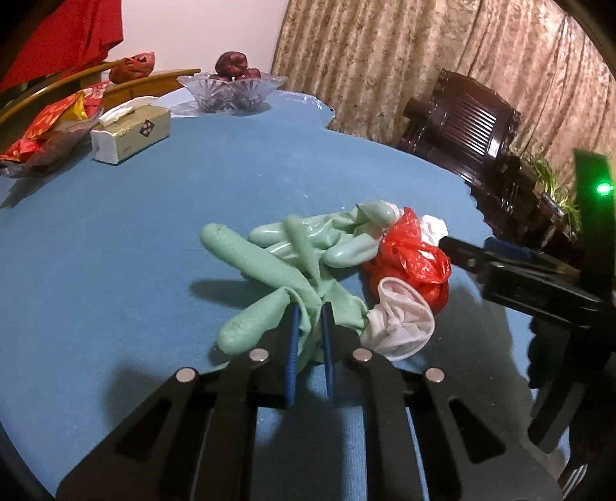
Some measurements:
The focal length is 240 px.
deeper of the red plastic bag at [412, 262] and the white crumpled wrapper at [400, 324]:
the red plastic bag
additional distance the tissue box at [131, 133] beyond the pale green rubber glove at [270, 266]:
108 mm
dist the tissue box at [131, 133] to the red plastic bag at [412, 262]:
373 mm
